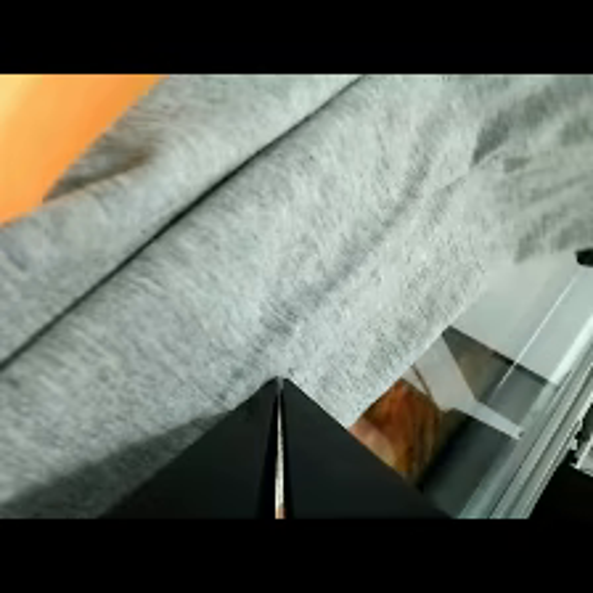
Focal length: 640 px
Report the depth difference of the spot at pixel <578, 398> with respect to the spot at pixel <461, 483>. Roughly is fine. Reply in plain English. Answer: Depth-wise, the spot at pixel <578, 398> exceeds the spot at pixel <461, 483> by 0.17 m.
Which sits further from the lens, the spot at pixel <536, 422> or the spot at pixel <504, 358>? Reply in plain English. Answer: As for the spot at pixel <504, 358> and the spot at pixel <536, 422>, the farther away is the spot at pixel <536, 422>.
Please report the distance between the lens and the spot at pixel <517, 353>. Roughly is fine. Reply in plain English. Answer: Judging by eye, the spot at pixel <517, 353> is 0.42 m from the camera.
